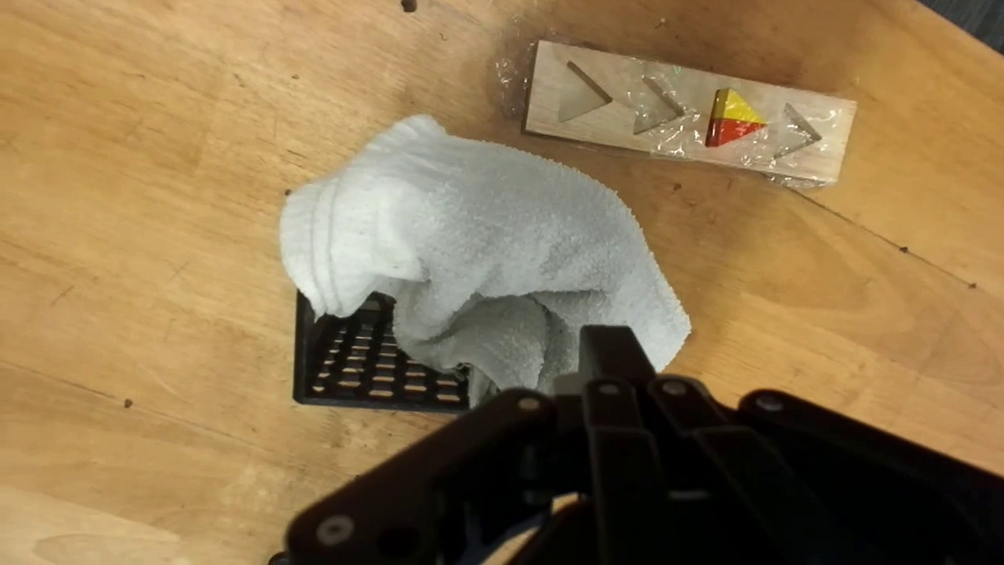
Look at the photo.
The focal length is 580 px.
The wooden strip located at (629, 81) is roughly 5.3 centimeters across.
